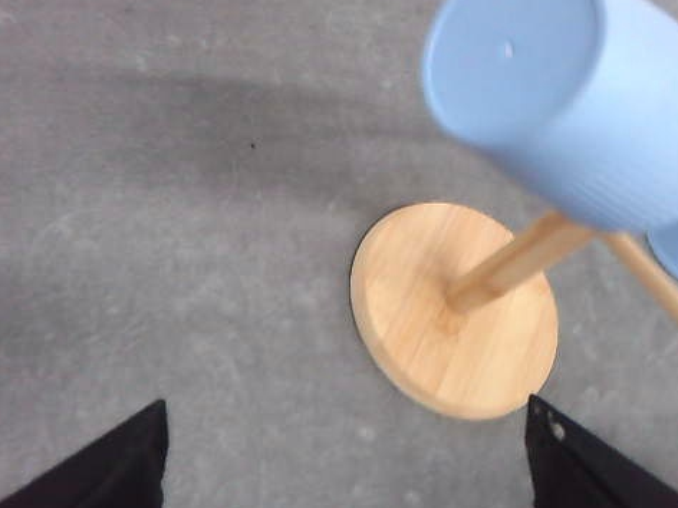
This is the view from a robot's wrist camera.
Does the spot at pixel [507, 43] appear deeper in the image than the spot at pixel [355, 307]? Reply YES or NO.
NO
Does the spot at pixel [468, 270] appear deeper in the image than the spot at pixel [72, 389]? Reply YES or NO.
YES
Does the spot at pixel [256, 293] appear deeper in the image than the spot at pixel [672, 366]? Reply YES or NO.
NO
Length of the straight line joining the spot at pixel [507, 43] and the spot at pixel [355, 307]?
Approximately 24.1 cm.
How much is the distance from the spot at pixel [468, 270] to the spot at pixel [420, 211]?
Best guess: 5.3 cm.
